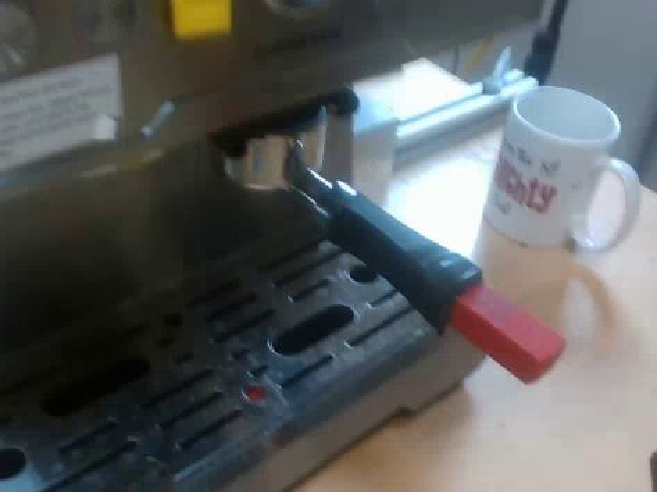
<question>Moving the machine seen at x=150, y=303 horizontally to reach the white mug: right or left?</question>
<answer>Right.</answer>
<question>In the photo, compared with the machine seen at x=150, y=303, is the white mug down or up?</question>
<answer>Up.</answer>
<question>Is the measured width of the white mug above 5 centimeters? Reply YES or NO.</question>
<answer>YES.</answer>
